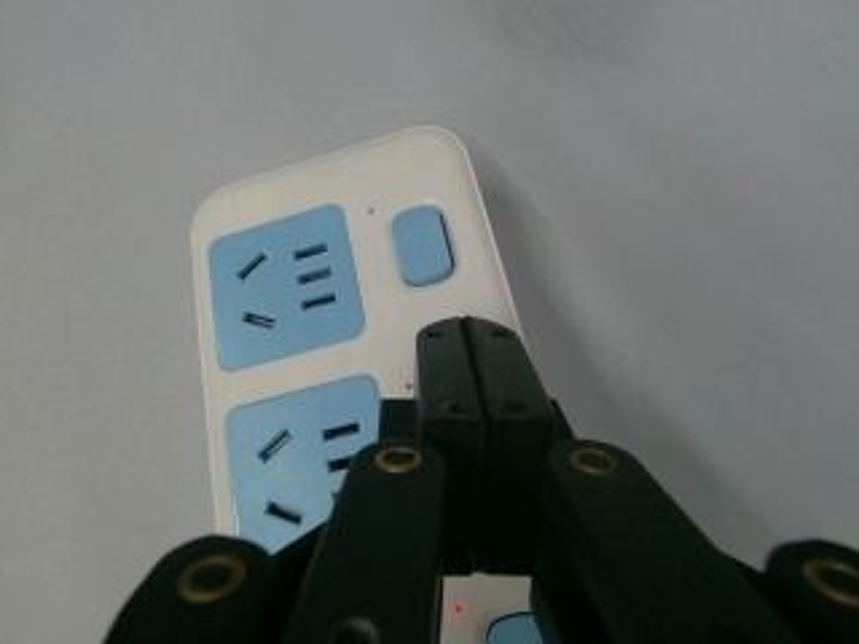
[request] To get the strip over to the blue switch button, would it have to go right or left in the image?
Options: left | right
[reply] right
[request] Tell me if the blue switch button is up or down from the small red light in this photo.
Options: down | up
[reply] up
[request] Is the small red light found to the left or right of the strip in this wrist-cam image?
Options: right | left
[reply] right
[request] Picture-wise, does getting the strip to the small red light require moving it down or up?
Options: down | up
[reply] down
